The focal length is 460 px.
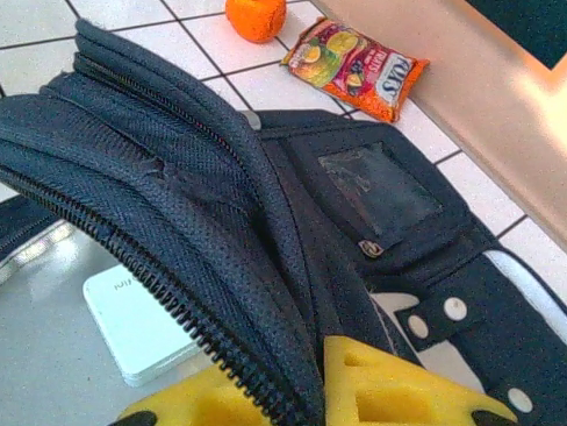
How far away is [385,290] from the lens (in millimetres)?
348

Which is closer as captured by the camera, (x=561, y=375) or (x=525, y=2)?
(x=561, y=375)

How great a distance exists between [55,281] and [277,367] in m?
0.263

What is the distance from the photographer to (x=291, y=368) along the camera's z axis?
62mm

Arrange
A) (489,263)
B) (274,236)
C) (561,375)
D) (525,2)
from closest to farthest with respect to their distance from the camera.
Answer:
(274,236), (561,375), (489,263), (525,2)

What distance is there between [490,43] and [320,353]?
50.4 centimetres

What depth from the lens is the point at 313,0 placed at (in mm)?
629

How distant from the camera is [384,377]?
0.072m

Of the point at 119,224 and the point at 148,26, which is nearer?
the point at 119,224

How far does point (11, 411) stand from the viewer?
0.245 meters

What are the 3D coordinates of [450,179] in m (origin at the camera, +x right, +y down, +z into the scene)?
(0.178, -0.035, 0.482)

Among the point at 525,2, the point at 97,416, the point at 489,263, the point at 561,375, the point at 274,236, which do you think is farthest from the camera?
the point at 525,2

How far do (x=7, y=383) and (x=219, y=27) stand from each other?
422 mm

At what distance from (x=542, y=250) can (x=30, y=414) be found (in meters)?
0.452

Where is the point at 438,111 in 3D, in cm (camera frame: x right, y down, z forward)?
(19.3, -12.7, 55.9)

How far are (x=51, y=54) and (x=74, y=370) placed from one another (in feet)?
1.041

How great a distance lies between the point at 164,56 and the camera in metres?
0.479

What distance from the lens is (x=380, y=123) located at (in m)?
0.453

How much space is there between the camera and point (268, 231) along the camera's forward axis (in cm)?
8.3

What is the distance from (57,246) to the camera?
296 millimetres

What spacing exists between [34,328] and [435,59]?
1.624 ft

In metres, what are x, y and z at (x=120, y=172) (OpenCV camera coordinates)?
(-0.025, -0.006, 0.070)

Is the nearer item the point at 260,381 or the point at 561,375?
the point at 260,381
